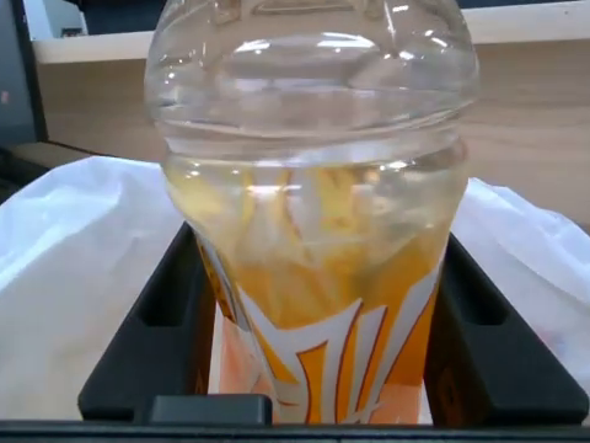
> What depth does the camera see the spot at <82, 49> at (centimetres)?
Its depth is about 31.2 centimetres.
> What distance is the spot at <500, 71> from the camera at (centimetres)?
The camera is 33.6 centimetres from the spot at <500, 71>.
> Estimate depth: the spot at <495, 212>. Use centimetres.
I'd estimate 20.2 centimetres.
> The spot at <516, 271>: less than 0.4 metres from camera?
yes
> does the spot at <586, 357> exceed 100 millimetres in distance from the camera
yes
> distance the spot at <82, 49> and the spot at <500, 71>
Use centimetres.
Somewhere around 34.0 centimetres.
